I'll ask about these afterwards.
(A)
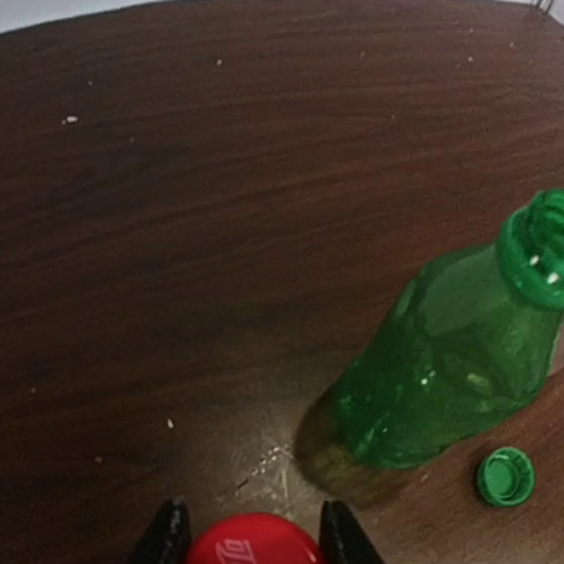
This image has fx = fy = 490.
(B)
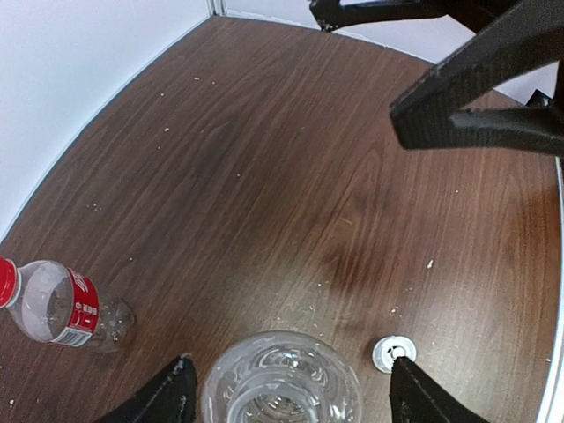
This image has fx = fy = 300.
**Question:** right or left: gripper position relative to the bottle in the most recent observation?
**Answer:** right

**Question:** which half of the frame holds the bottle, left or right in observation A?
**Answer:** right

